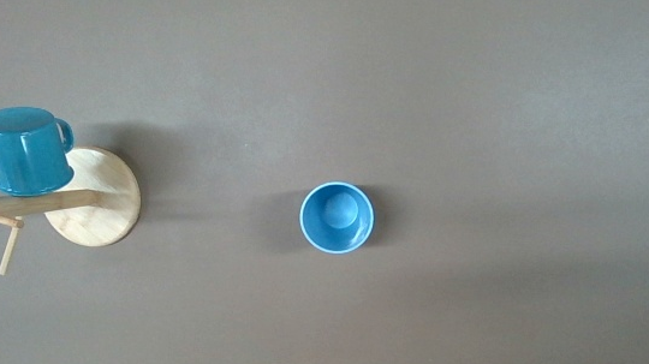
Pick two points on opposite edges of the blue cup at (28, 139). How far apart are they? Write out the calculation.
Actual span ≈ 9.0 cm
Edge pixels: (24, 107), (35, 195)
Span in pixels = sqrt((35 - 24)^2 + (195 - 107)^2) = 89 px
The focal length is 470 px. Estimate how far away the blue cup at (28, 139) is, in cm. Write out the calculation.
Depth = focal length * actual span / span in pixels = 470 * 9.0 / 89 = 47.5 cm
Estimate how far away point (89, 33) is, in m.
0.581
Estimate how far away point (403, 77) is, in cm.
57.6
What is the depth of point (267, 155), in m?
0.599
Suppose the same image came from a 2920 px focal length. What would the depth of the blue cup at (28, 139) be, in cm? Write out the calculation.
Depth = focal length * actual span / span in pixels = 2920 * 9.0 / 89 = 295.3 cm
